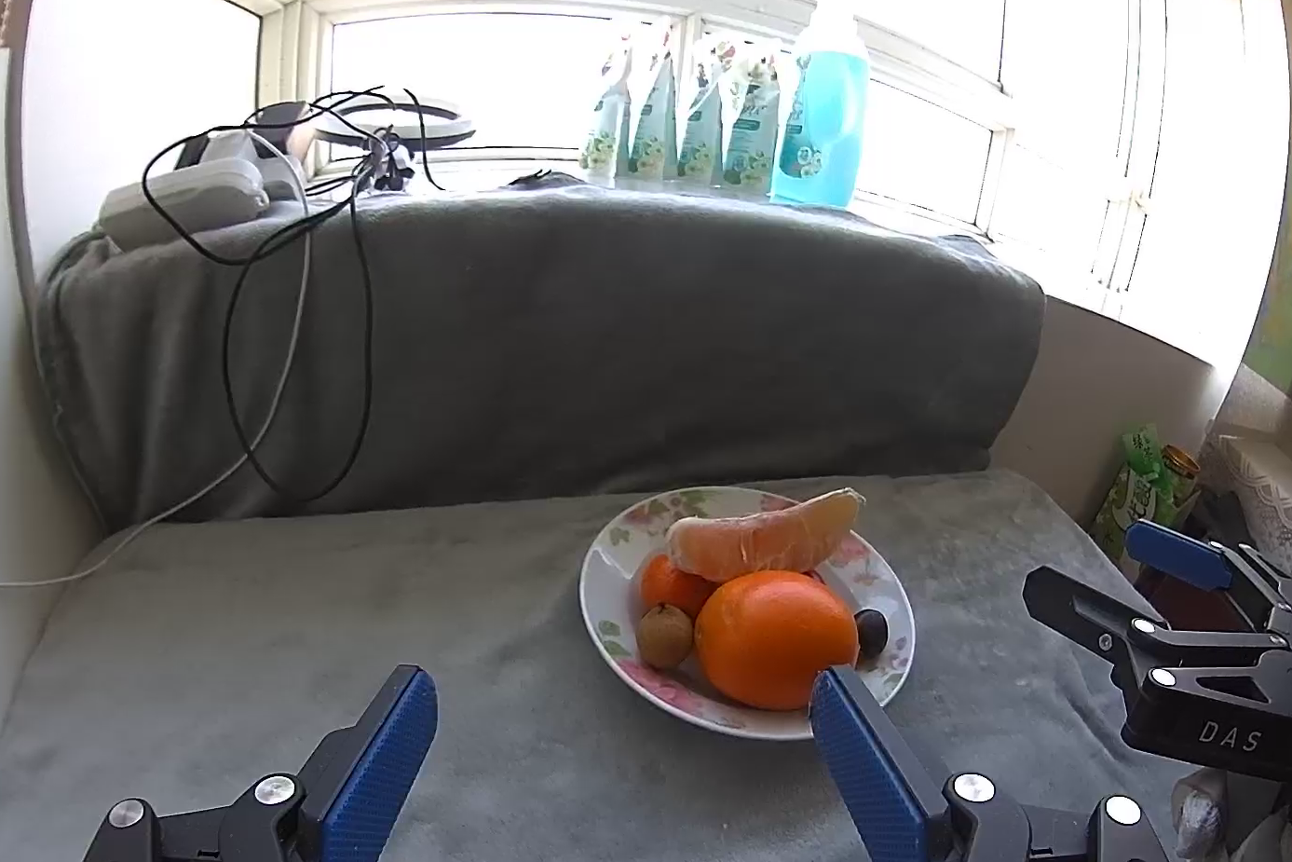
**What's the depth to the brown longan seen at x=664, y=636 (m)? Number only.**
0.251

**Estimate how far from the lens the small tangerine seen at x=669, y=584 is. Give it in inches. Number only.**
10.9

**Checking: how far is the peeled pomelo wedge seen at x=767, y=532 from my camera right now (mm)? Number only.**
278

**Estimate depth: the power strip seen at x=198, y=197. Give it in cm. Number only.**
24.0

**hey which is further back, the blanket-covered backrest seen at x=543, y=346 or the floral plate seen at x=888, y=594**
blanket-covered backrest

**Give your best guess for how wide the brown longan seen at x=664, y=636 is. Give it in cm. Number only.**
2.6

